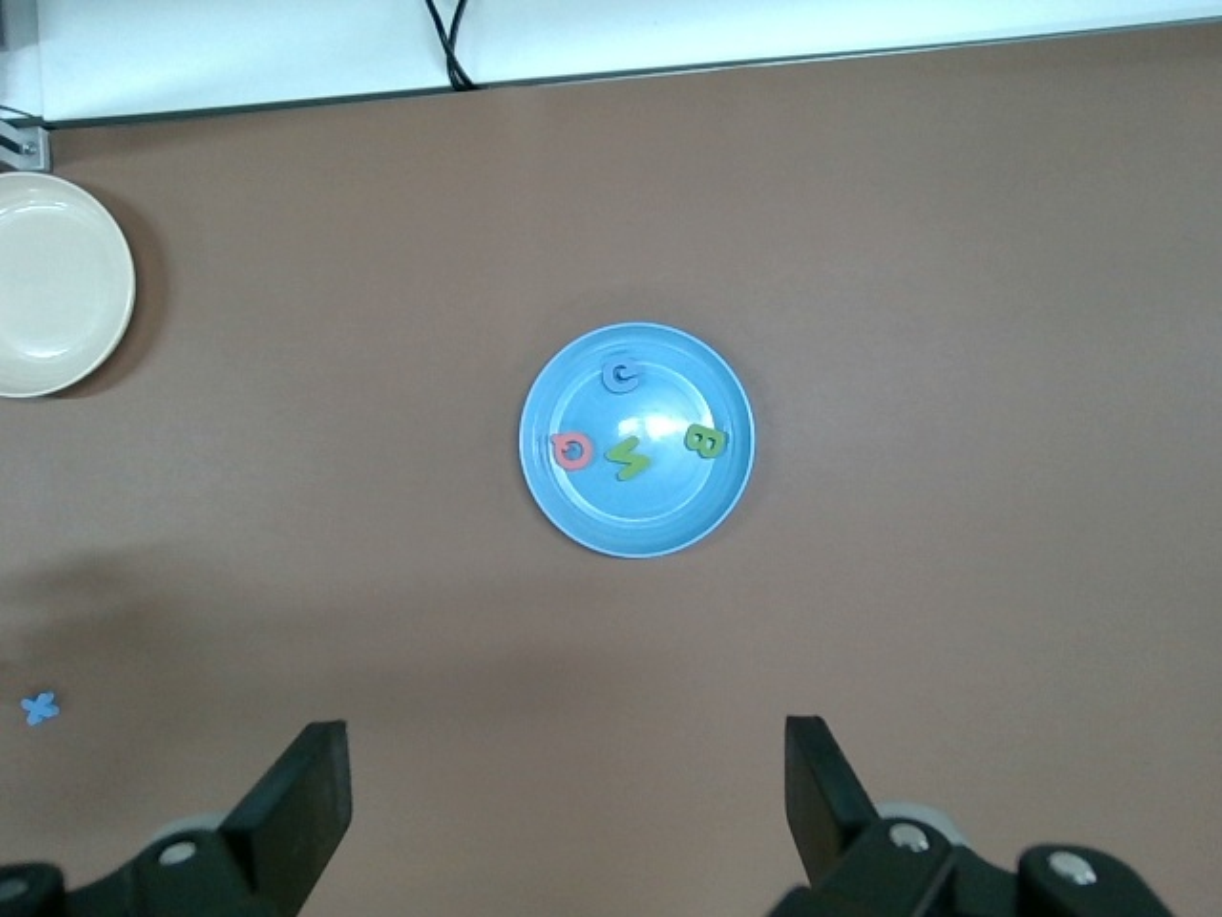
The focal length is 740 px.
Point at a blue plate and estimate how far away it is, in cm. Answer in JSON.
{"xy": [638, 425], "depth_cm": 64.4}
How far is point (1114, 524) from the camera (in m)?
0.633
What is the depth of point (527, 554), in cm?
64.5
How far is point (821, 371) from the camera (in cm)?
64.7
